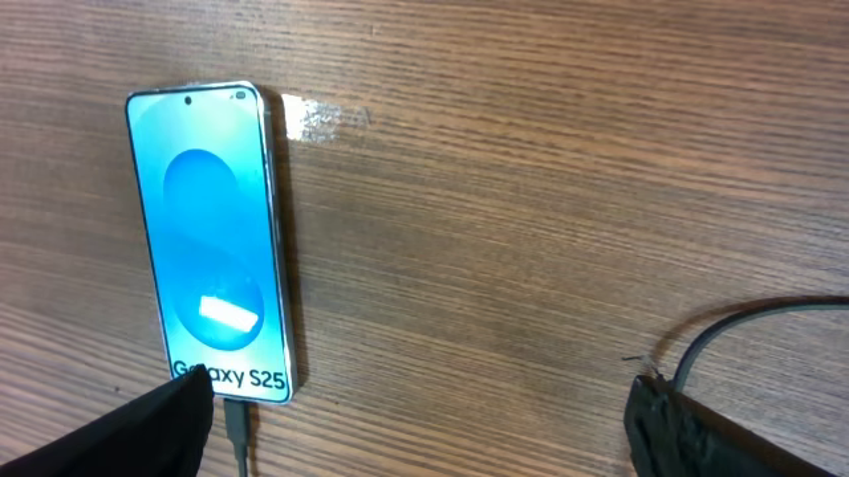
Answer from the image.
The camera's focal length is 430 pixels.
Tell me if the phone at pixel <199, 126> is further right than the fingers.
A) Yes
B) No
B
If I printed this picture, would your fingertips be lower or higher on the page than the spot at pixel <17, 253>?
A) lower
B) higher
A
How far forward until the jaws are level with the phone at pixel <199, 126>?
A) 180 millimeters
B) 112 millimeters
B
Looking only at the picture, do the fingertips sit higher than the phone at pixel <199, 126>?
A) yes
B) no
B
